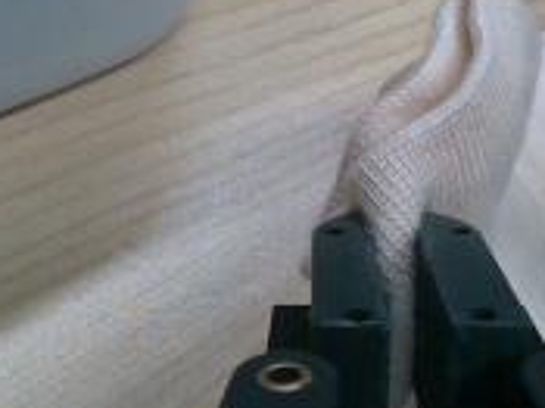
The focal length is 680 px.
foreground pick, the surface at (253, 294) vs the surface at (400, 26):
surface at (253, 294)
depth excess of the surface at (172, 179) over the surface at (263, 362) (cm):
8.2
distance from camera to the surface at (14, 188) (cm):
14.3
the surface at (337, 110) depth value (cm):
17.3
the surface at (400, 26) / the surface at (263, 362) distance (cm):
14.6
